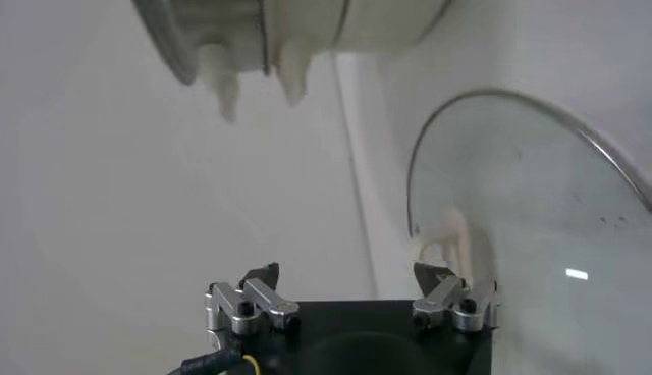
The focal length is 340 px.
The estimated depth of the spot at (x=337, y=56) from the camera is 58.9 cm.
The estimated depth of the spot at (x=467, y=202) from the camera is 29.7 cm.
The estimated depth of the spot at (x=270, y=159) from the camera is 60.1 cm.
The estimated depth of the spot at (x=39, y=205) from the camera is 53.1 cm.
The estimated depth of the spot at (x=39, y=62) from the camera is 52.1 cm.
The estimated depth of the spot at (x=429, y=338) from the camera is 14.6 cm.
